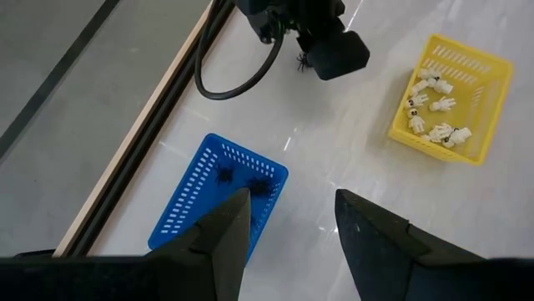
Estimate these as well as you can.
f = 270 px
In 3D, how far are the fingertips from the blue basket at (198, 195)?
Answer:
28.3 cm
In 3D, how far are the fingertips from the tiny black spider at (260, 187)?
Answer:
26.2 cm
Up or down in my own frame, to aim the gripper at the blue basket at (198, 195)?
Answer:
down
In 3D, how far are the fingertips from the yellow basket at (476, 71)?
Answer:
40.5 cm
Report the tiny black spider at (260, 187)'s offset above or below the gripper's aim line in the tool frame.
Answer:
down 11.4 cm
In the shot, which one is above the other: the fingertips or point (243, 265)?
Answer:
the fingertips
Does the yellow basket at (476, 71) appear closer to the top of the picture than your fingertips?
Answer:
yes
